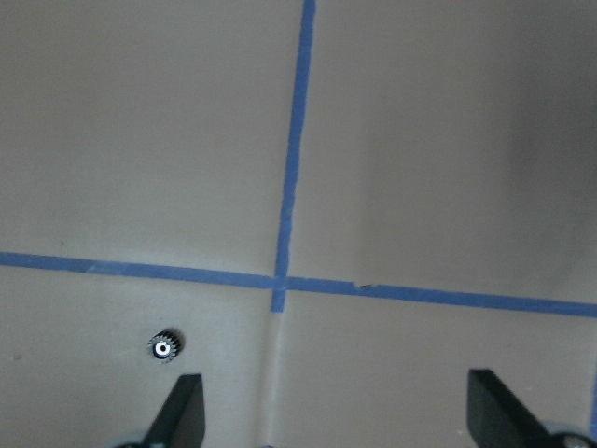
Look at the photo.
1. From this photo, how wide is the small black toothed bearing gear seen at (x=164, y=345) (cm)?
2.4
